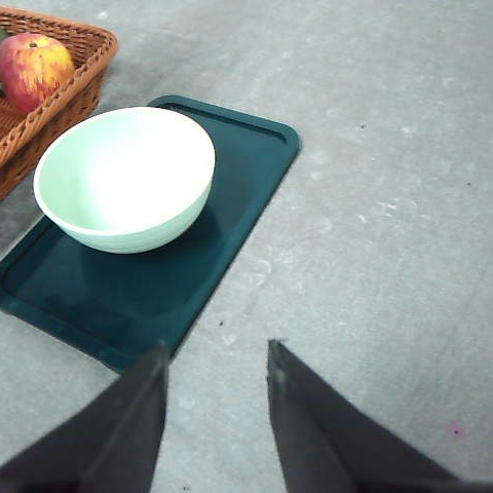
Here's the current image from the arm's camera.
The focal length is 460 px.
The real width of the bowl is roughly 128 mm.
